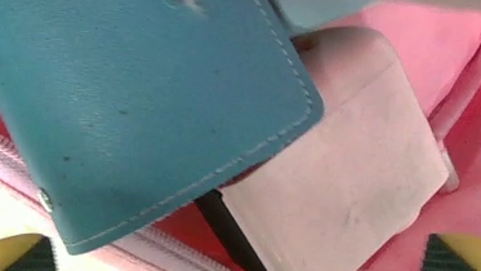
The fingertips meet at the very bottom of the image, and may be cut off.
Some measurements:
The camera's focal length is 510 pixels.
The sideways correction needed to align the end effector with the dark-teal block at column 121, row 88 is 0.03 metres left.
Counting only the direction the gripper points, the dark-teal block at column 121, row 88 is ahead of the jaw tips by 0.04 metres.
